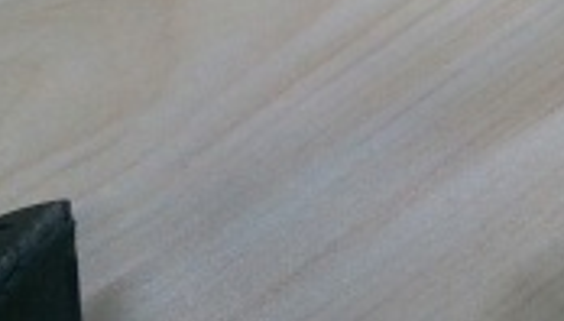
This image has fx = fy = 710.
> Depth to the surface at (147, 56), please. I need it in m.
0.135 metres
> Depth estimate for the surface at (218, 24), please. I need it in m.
0.138 metres
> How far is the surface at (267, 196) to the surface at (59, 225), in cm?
4.2 centimetres
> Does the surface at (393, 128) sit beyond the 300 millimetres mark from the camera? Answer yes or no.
no
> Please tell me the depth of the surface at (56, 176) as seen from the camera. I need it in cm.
12.2 centimetres
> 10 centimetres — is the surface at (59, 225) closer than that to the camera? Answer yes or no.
yes
